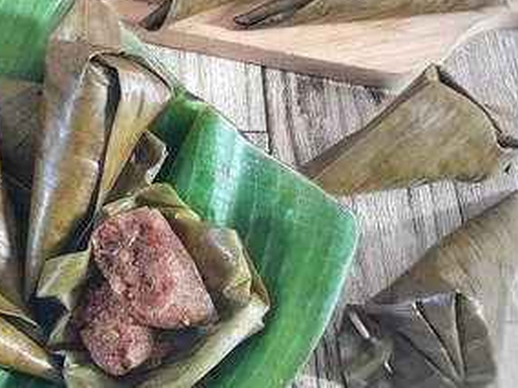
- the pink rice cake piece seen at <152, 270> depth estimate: 24 inches
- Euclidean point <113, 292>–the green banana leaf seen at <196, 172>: 3 inches
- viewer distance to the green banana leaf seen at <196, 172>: 26 inches
